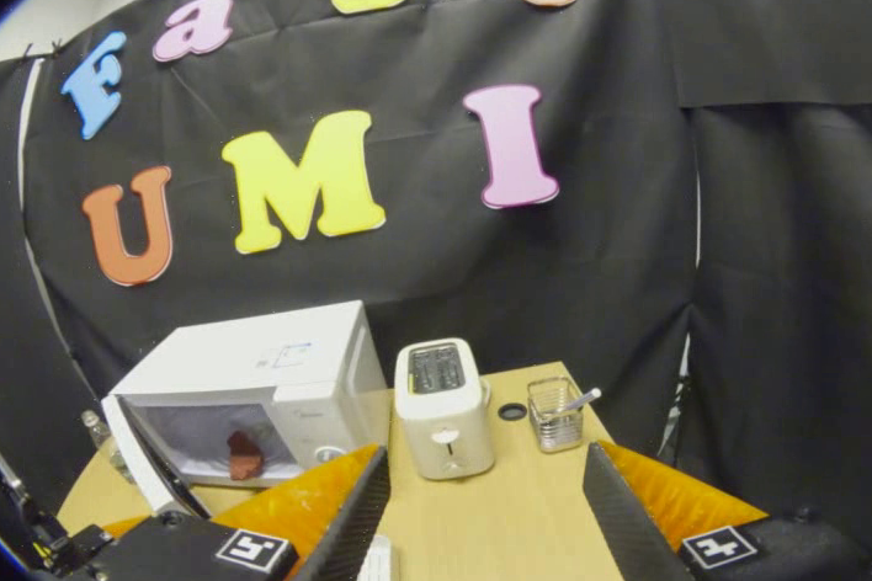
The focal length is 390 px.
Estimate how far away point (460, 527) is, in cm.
46.4
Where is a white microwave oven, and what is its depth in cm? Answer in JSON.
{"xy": [272, 379], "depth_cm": 44.9}
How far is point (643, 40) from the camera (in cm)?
70.8
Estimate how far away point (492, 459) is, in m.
0.573
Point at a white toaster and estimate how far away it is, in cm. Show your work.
Pixel: (442, 392)
Opposite edges: (395, 414), (487, 404)
Apparent size = √((487 - 395)² + (414 - 404)²) = 93 px
True size ≈ 12.8 cm
Depth = focal length × true size / apparent size = 390 × 12.8 / 93 = 53.7 cm
